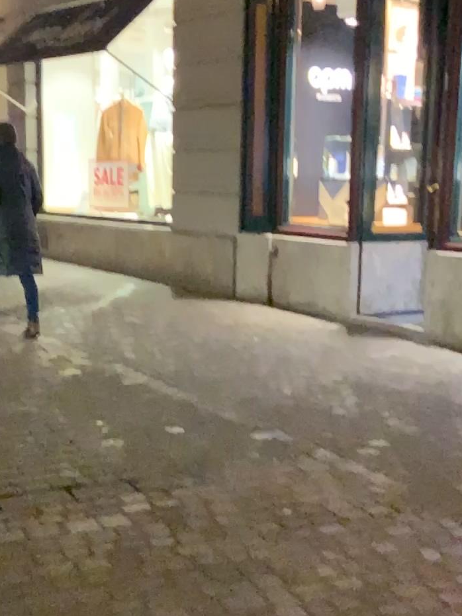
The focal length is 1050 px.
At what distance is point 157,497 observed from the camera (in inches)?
156

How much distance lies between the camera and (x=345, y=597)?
315 cm

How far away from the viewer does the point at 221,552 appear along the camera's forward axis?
3.45m

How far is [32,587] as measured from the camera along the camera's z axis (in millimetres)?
3129

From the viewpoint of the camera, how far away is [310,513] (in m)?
3.89

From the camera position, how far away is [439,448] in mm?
4856

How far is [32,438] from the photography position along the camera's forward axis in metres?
4.69
